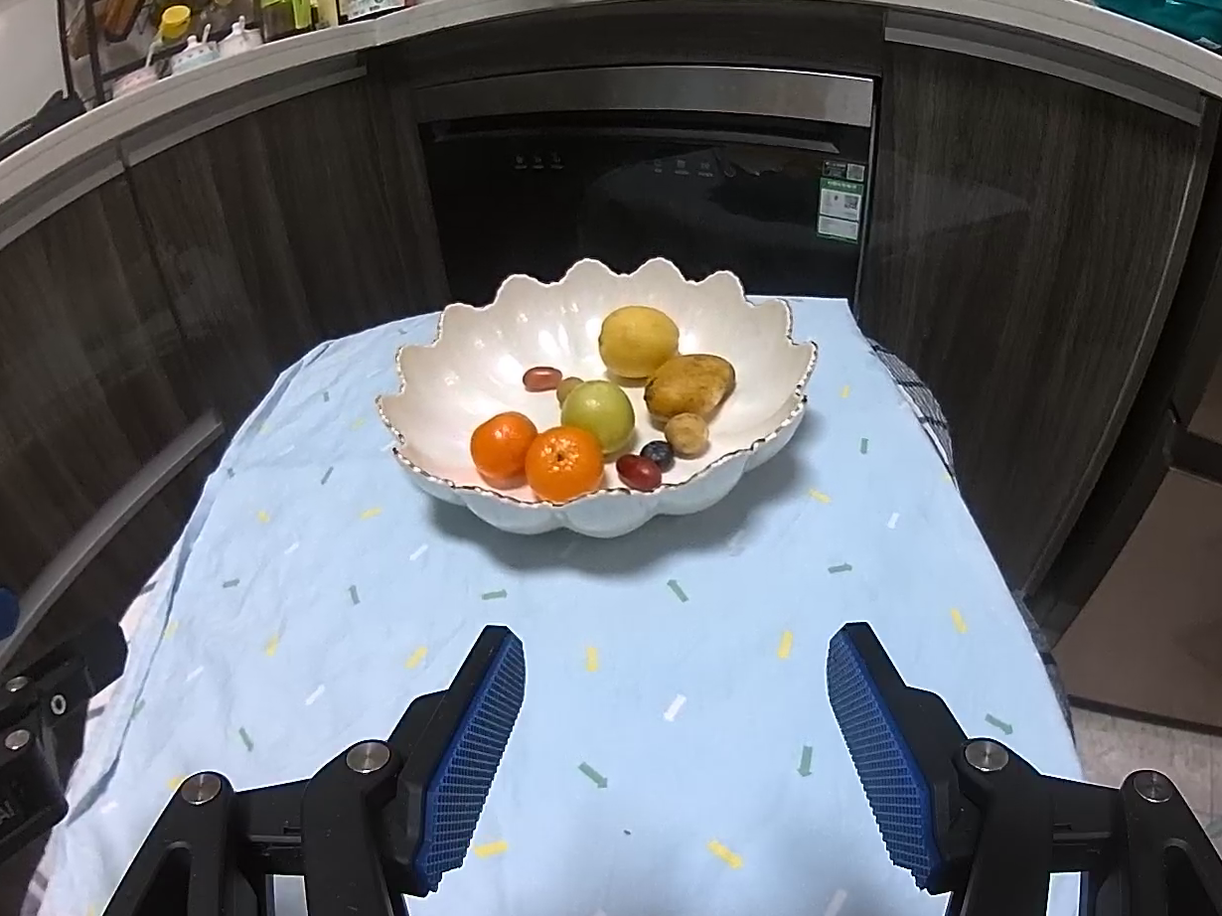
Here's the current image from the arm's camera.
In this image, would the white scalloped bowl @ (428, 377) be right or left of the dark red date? Left.
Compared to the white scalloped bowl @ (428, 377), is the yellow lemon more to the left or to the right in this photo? Right.
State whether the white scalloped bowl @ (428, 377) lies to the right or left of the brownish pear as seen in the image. Left.
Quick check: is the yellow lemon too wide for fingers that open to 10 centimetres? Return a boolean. False
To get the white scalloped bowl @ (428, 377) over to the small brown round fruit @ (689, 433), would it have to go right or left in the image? Right.
